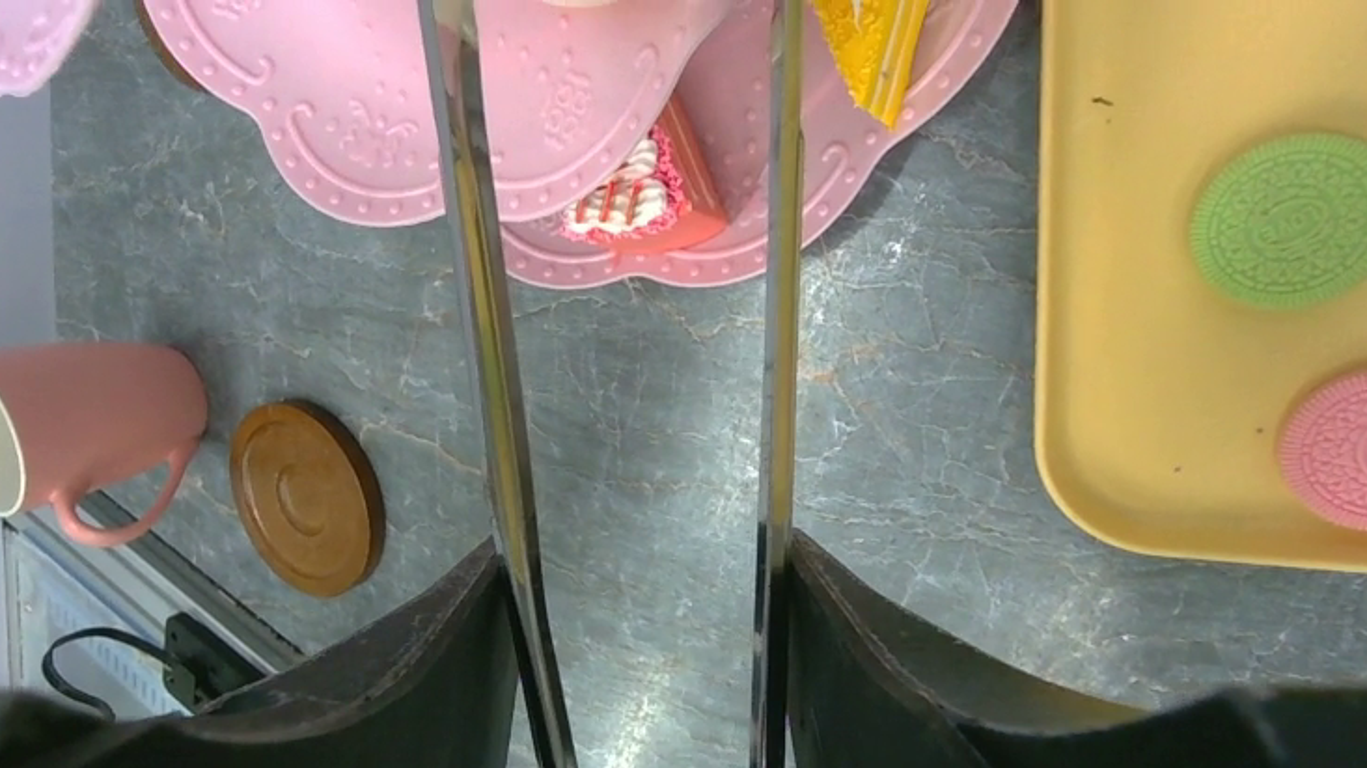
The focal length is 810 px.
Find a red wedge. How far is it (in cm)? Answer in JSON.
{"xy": [646, 187], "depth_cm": 24.8}
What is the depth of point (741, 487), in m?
0.314
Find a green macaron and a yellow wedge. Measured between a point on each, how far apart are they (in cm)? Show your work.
Green macaron: pixel (1298, 217), depth ≈ 20.6 cm
Yellow wedge: pixel (879, 49), depth ≈ 21.6 cm
Offset across the image ≈ 11.7 cm
Depth offset = 21.6 − 20.6 = 1.0 cm
Total distance = √(offset across the image² + depth offset²) = √(11.7² + 1.0²) = 11.7 cm
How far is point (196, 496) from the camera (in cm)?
49.3
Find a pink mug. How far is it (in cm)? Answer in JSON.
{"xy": [58, 438], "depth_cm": 38.7}
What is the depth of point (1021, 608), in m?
0.275
